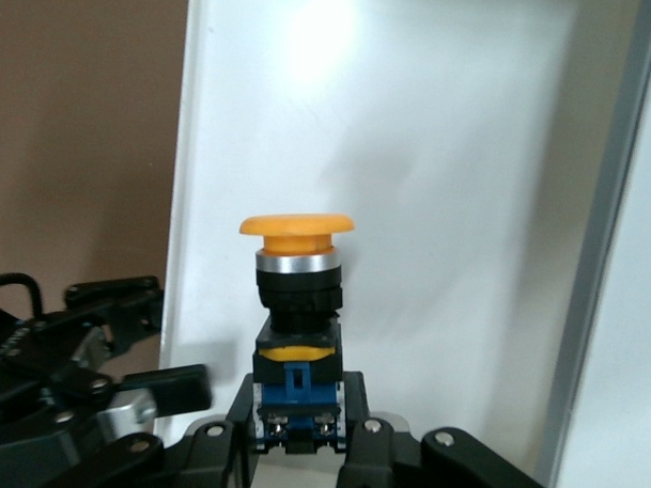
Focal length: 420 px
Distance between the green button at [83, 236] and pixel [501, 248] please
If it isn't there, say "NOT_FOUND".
NOT_FOUND
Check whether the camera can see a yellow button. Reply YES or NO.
YES
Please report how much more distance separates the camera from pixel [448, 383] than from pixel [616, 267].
8.0 cm
